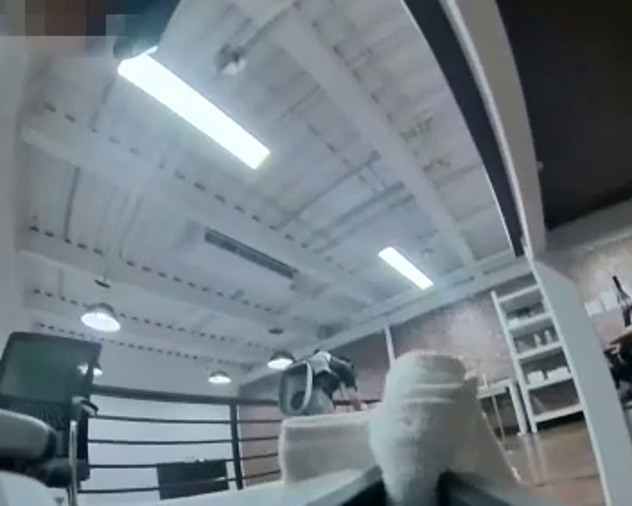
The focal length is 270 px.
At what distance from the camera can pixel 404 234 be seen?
12.940 feet

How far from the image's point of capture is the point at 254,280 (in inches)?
165.06

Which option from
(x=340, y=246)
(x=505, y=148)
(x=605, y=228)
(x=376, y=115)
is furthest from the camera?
(x=340, y=246)

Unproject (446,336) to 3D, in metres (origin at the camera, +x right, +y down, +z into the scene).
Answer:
(2.251, 1.425, 4.226)

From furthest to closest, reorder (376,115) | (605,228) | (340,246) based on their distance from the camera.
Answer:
(340,246)
(376,115)
(605,228)

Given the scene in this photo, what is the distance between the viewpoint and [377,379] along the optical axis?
4.686 m

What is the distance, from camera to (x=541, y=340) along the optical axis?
105.46 inches

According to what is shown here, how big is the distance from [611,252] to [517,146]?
5.065m

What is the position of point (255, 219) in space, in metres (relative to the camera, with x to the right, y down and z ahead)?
(-0.761, -0.425, 3.693)

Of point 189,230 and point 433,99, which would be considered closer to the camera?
point 433,99

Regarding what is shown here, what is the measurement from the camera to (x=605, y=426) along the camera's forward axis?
0.530 ft

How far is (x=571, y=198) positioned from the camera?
306 millimetres

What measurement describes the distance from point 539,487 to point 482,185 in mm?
3388

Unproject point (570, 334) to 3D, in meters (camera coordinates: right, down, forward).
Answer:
(0.339, 0.094, 0.248)

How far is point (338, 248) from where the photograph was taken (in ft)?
13.778

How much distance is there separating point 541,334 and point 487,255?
71.28 inches

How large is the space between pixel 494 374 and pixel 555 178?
4.319 meters

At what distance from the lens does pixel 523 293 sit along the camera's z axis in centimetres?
301.5

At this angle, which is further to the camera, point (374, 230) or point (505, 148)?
point (374, 230)

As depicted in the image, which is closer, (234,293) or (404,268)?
(404,268)

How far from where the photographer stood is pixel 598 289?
8.719ft

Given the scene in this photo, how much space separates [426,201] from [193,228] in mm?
2941

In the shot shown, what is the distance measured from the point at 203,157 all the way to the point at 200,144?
5.79 inches
